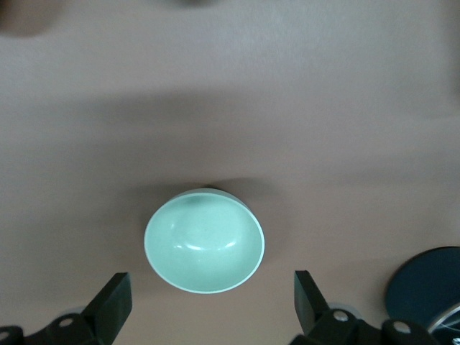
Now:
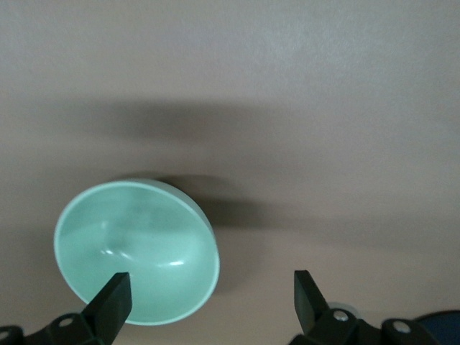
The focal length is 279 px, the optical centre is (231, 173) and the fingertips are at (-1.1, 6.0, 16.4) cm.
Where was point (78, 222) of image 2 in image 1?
[156, 229]
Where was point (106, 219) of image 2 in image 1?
[173, 222]
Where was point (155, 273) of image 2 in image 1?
[216, 255]
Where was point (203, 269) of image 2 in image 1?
[251, 245]
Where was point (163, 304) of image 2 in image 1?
[225, 276]
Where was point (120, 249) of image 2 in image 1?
[186, 243]
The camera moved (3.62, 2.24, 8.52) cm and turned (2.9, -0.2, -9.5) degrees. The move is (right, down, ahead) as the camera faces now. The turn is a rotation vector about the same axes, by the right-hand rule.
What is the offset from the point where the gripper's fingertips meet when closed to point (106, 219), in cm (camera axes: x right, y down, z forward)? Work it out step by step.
Same point in image 1: (173, 222)
Lens distortion: small
Without the rotation = (173, 222) rotated by (-2.9, 0.2, 9.5) degrees = (165, 226)
Disparity in x = 165 - 106 = 59 px
Pixels from centre = 165 - 231 = -66 px
Depth = (focal length * move right - pixels from centre * move ahead) / disparity = (279 * 3.62 - (-66) * 8.52) / 59 = (1009.98 - (-562.32)) / 59 = 1572.3 / 59 = 26.6 cm
Right of the camera: about -12.1 cm
Down from the camera: about 4.4 cm
Offset = (right, down, depth) - fingertips = (-12.1, 4.4, 26.6) - (-1.1, 6.0, 16.4) = (-11.0, -1.6, 10.2) cm
Between the fingers? no
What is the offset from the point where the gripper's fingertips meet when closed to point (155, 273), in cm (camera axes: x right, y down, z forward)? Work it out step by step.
Same point in image 1: (216, 255)
Lens distortion: small
Without the rotation = (216, 255) rotated by (-2.9, 0.2, 9.5) degrees = (202, 267)
Disparity in x = 202 - 155 = 47 px
Pixels from centre = 202 - 231 = -29 px
Depth = (focal length * move right - pixels from centre * move ahead) / disparity = (279 * 3.62 - (-29) * 8.52) / 47 = (1009.98 - (-247.08)) / 47 = 1257.06 / 47 = 26.7 cm
Right of the camera = (x - centre x) * depth / focal length = (155 - 231) * 26.7 / 279 = -7.3 cm
Down from the camera = (y - centre y) * depth / focal length = (273 - 173) * 26.7 / 279 = 9.6 cm
Offset = (right, down, depth) - fingertips = (-7.3, 9.6, 26.7) - (-1.1, 6.0, 16.4) = (-6.2, 3.6, 10.3) cm
Between the fingers? no
